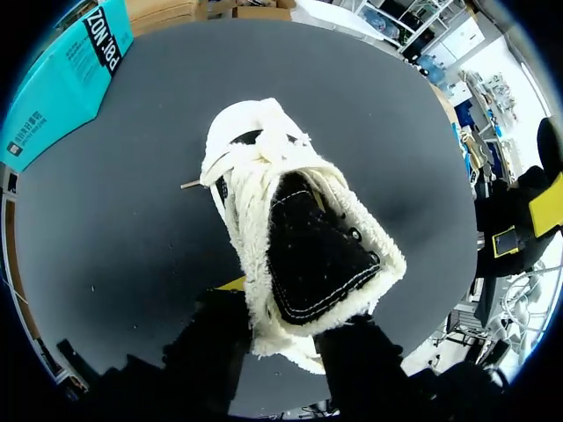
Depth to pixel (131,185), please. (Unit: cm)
approx. 14.3cm
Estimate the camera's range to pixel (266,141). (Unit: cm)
approx. 10.3cm
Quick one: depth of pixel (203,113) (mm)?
approx. 173mm
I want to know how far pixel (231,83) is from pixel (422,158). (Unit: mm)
approx. 325mm
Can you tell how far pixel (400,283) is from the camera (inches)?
approx. 7.9in
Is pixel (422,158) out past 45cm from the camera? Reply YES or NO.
NO
